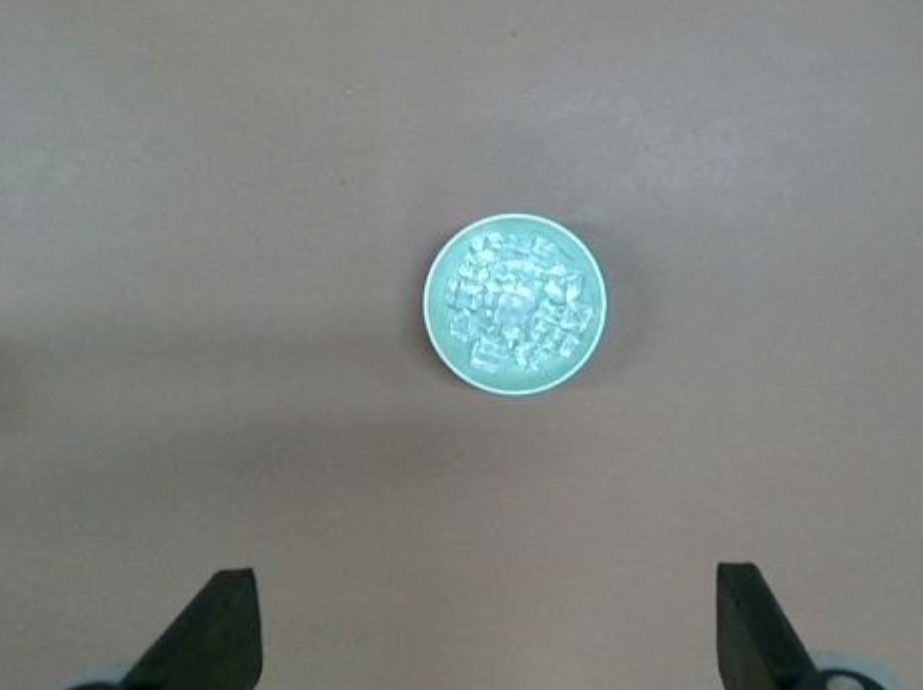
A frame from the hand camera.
1. Width across the pale green bowl, please.
13.5cm.
